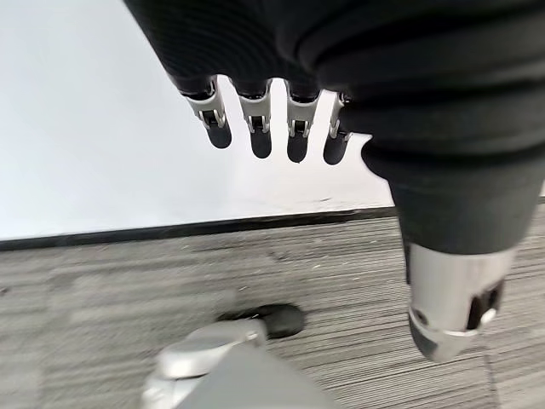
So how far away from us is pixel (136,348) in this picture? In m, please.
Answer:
0.514
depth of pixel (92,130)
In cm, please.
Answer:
25.5
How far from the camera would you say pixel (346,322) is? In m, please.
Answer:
0.589
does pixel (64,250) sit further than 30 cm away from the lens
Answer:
yes
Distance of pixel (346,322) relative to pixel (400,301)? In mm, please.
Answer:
143
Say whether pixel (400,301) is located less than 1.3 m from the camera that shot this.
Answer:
yes
